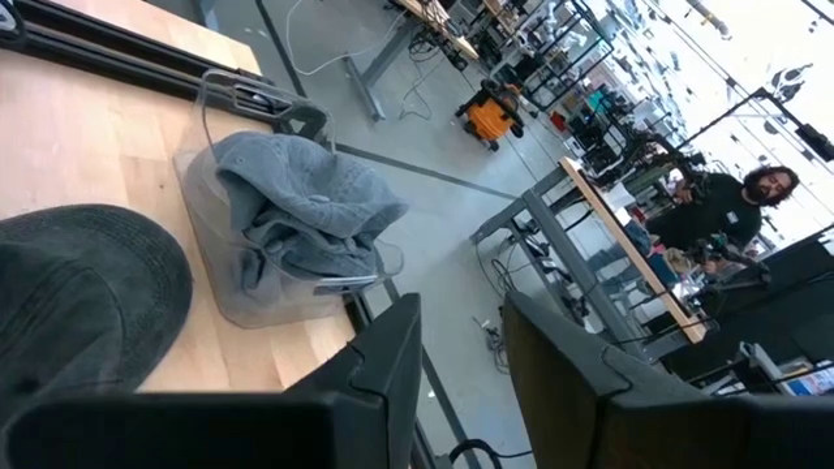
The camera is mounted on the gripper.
Prompt: The hat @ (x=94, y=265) would linger in the frame longest under a pan in which direction, left or right?
A) right
B) left
Response: B

Prompt: To push the hat away from the gripper, which side of it should your hand go on, right or left, as seen from the camera?
A) right
B) left
Response: A

